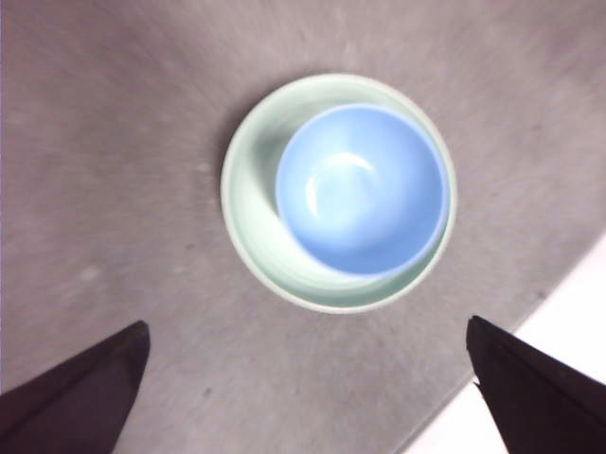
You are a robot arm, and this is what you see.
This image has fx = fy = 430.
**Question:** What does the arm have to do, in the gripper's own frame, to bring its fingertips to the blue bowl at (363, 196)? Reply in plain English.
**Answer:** It's 0.048 m right, 0.040 m down and 0.274 m forward in the gripper's frame.

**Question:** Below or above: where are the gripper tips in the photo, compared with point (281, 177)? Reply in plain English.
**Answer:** In the photo, the gripper tips are below point (281, 177).

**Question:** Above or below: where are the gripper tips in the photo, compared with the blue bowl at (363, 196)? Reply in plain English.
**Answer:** In the photo, the gripper tips are below the blue bowl at (363, 196).

